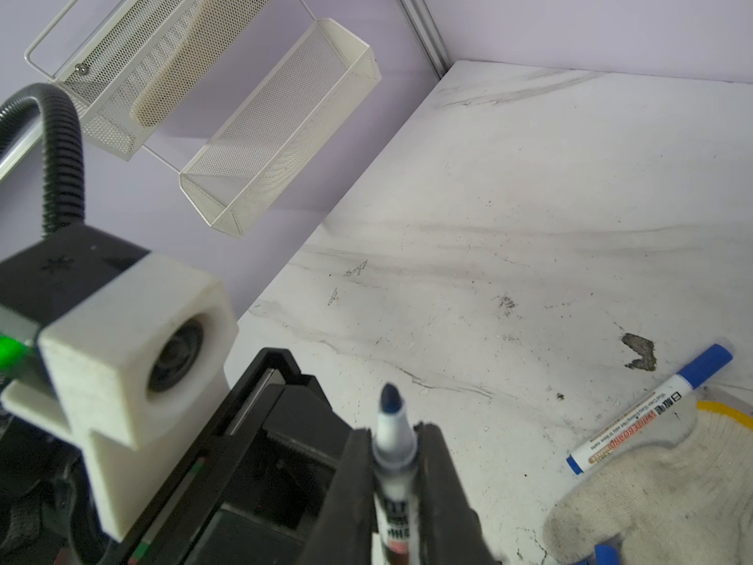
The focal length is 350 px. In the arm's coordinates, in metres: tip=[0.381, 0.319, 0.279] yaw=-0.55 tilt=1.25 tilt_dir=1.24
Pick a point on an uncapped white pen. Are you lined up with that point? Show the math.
Uncapped white pen: pixel (393, 447)
Going straight down, the gripper lands at: (570, 523)
Gap right in the picture ≈ 0.010 m, ignoring height (the point only appears left of the landing spot because of the viewpoint)
Gap up in the picture ≈ -0.005 m, ignoring height (the point only appears above the landing spot because of the viewpoint)
Picture right, in the arm's axes = (cos(yaw), sin(yaw)) = (cos(-0.55), sin(-0.55)) = (0.853, -0.523)
Picture up, in the arm's axes = (-sin(yaw), cos(yaw)) = (0.523, 0.853)
Move = gap right × picture right + gap up × picture up = 0.010 × (0.853, -0.523) + (-0.005) × (0.523, 0.853) = (0.006, -0.009) m
New position = tip + move = (0.381, 0.319) + (0.006, -0.009) = (0.387, 0.310) m
Distance to move = √(0.006² + (-0.009)²) = 0.011 m
Lined up (within 0.02 m)? 0.011 < 0.02, so yes
